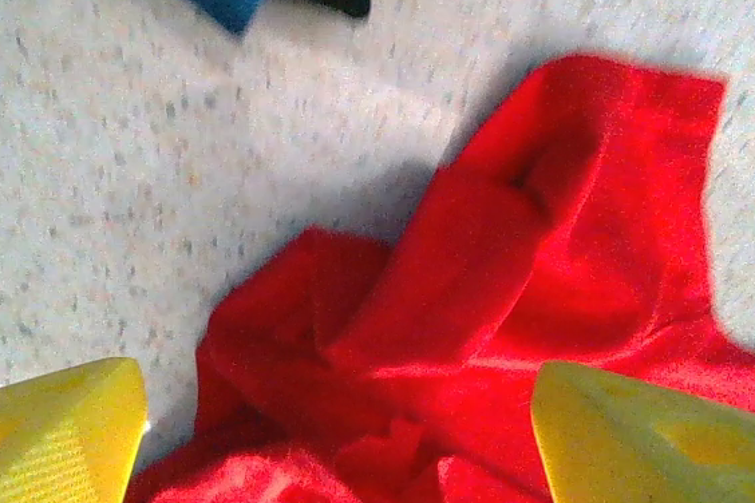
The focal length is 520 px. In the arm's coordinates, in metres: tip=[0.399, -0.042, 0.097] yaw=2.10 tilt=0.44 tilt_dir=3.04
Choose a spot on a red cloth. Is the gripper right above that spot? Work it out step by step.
Red cloth: at (367, 369)
Spot straight below the gripper: (274, 274)
Gap right in the picture: about 0.017 m
Gap up in the picture: about -0.016 m
Picture right, in the arm's axes = (cos(yaw), sin(yaw)) = (cos(2.10), sin(2.10)) = (-0.505, 0.863)
Picture up, in the arm's axes = (-sin(yaw), cos(yaw)) = (-0.863, -0.505)
Move = gap right * picture right + gap up * picture up = 0.017 * (-0.505, 0.863) + (-0.016) * (-0.863, -0.505) = (0.005, 0.023) m
Goal = tip + move = (0.399, -0.042) + (0.005, 0.023) = (0.404, -0.019) m
Length of the move = sqrt(0.005^2 + 0.023^2) = 0.024 m
Lined up (within 0.02 m)? 0.024 >= 0.02, so no
